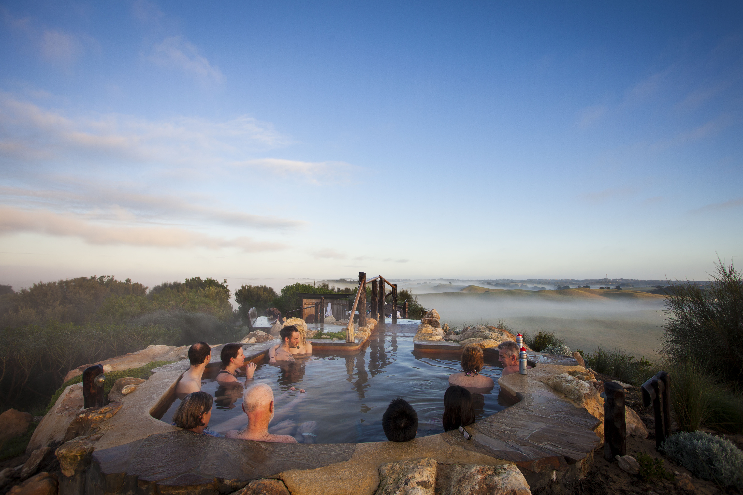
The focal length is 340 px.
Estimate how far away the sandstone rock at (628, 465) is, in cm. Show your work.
Endpoints: (614, 457), (639, 470)
Actual span ≈ 25.6 cm
Span in pixels = √((639 - 614)² + (470 - 457)²) = 28 px
Distance from the camera = focal length × actual span / span in pixels = 340 × 25.6 / 28 = 310.9 cm
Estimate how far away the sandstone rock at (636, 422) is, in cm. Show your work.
Endpoints: (628, 406), (628, 435)
Actual span ≈ 33.8 cm
Span in pixels = 435 - 406 = 29 px
Distance from the camera = focal length × actual span / span in pixels = 340 × 33.8 / 29 = 396.3 cm
